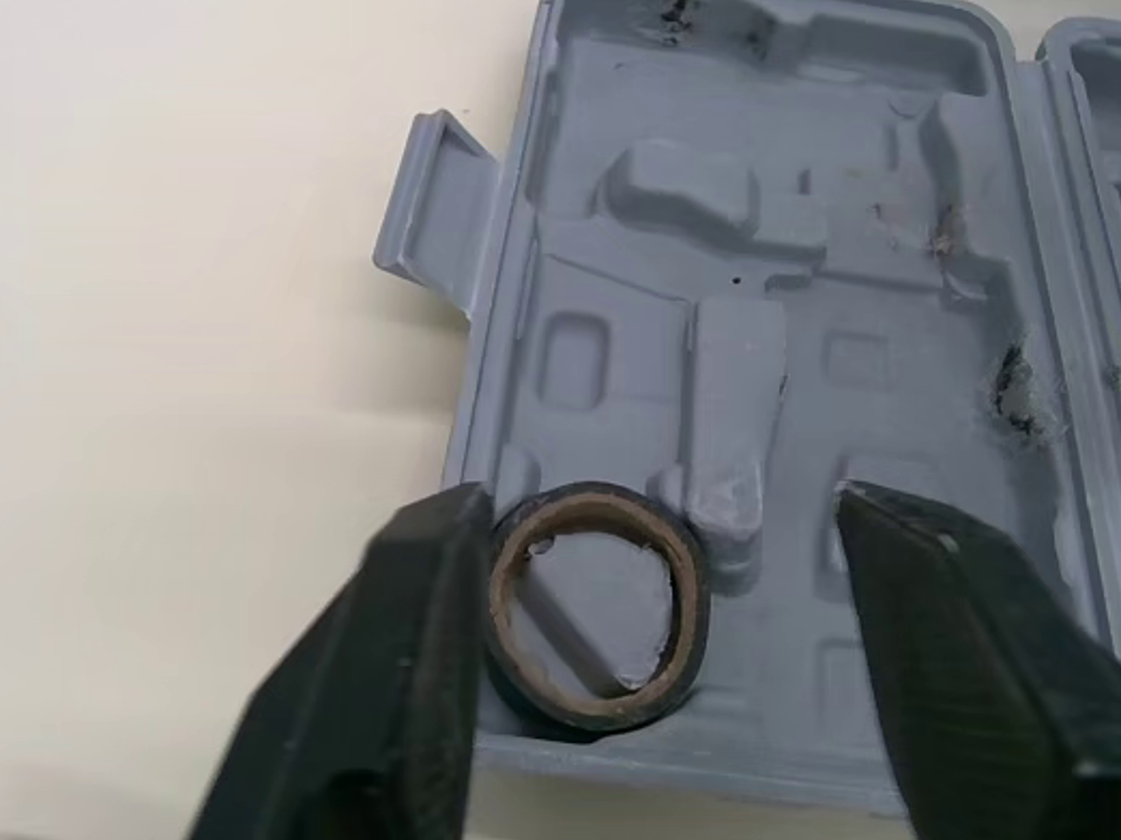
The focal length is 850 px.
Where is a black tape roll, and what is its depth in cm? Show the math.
Position in the image: (613, 510)
Endpoints: (587, 730), (610, 484)
Apparent size = √((610 - 587)² + (730 - 484)²) = 247 px
Actual size ≈ 4.3 cm
Depth = focal length · actual size / apparent size = 850 · 4.3 / 247 = 14.8 cm
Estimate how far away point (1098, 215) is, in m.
0.190
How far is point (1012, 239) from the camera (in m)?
0.190
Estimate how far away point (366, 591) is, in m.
0.070
